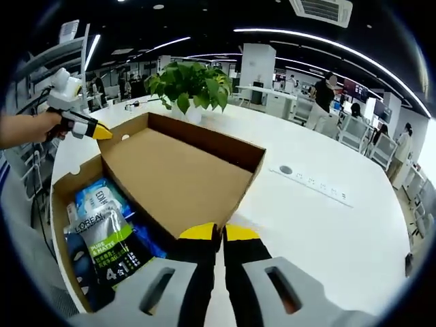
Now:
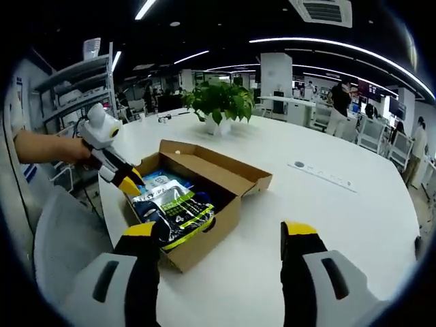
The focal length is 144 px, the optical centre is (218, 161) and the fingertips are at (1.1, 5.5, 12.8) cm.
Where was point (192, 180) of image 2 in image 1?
[132, 204]
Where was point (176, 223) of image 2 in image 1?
[107, 281]
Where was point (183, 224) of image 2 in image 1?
[115, 285]
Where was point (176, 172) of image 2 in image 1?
[117, 185]
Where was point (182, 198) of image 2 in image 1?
[116, 237]
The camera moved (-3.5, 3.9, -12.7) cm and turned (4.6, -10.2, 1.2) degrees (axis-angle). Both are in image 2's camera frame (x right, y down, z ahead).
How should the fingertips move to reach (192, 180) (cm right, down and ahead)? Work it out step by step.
Match in image 1: (132, 204)
Lens distortion: too large to triangulate
Estimated depth ≈ 32.3 cm
Right of the camera ≈ -6.0 cm
Down from the camera ≈ 4.5 cm
Offset = (right, down, depth) - fingertips = (-6.0, 4.5, 32.3) - (1.1, 5.5, 12.8) = (-7.1, -1.0, 19.5) cm
Would closing now pinch that exact spot? no
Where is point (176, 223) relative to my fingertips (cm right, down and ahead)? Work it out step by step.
Match in image 1: (107, 281)
Lens distortion: too large to triangulate
Estimated depth ≈ 21.2 cm
Right of the camera ≈ -6.8 cm
Down from the camera ≈ 10.1 cm
Offset = (right, down, depth) - fingertips = (-6.8, 10.1, 21.2) - (1.1, 5.5, 12.8) = (-7.9, 4.6, 8.4) cm
Would closing now pinch that exact spot? no
